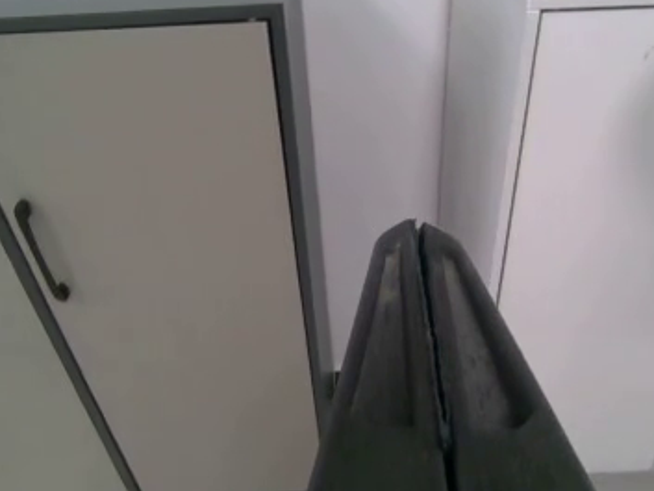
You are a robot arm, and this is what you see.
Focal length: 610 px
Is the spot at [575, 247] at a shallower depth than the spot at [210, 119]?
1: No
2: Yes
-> 1
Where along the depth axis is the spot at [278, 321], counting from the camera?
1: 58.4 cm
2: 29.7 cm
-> 1
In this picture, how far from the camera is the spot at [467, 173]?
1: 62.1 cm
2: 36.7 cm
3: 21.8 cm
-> 1
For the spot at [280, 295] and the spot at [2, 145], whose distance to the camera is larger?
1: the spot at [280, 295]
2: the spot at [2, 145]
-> 1
